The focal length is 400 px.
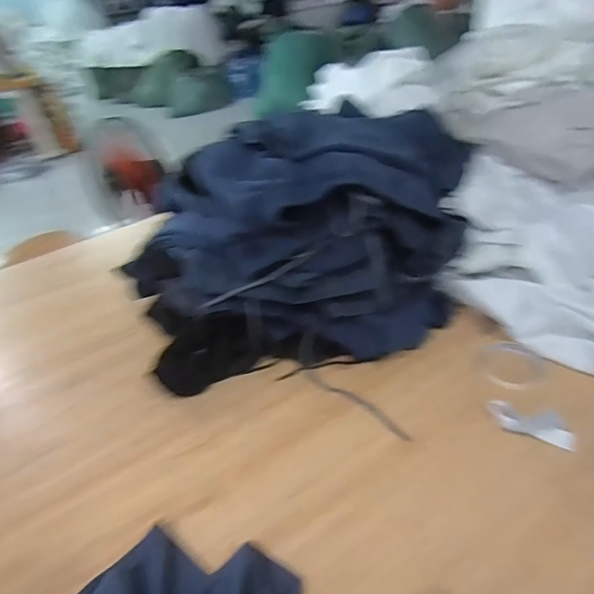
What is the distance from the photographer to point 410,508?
0.48m

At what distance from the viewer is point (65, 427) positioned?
0.68m

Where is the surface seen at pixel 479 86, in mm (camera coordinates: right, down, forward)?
(471, -541, 1040)

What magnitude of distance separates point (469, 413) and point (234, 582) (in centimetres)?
37.1

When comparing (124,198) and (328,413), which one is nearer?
(328,413)

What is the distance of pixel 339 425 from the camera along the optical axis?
58.3 cm

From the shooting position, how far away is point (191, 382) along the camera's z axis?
26.35 inches

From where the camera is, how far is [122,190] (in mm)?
1554

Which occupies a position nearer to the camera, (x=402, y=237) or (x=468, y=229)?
(x=402, y=237)

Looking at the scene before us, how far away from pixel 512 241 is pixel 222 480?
630 millimetres

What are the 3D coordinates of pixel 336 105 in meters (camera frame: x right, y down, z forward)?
(0.088, -0.427, 0.901)

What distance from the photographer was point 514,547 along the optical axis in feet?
1.45

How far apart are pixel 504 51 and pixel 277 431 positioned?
1014 mm

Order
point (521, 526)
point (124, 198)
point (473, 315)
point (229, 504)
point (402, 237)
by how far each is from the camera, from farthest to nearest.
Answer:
point (124, 198)
point (473, 315)
point (402, 237)
point (229, 504)
point (521, 526)

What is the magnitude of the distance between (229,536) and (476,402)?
0.38 meters

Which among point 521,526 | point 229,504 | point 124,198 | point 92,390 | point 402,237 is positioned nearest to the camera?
point 521,526

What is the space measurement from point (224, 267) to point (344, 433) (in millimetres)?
305

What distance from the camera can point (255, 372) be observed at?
668 mm

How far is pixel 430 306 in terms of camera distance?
2.230 ft

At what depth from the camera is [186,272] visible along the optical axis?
633 mm

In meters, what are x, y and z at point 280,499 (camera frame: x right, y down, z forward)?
(-0.021, 0.257, 0.511)

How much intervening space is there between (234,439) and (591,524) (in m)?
0.45
